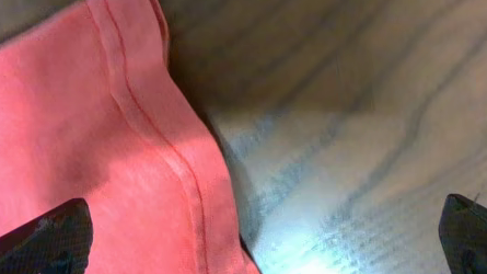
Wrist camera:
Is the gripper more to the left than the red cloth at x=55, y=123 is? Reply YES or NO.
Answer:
NO
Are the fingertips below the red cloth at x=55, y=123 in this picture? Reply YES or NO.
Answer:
YES
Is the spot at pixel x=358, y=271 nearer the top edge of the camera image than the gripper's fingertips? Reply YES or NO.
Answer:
NO
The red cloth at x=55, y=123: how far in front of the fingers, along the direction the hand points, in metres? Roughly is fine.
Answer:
0.03 m
